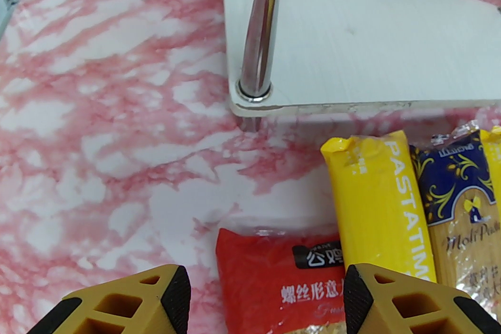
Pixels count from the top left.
### Seen from the camera, to align the gripper with the yellow pack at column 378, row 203, should I move the gripper left or right?
A. right
B. left
A

### Would nudging the camera rightward bring the yellow pack closer to the middle of the view?
A. yes
B. no
A

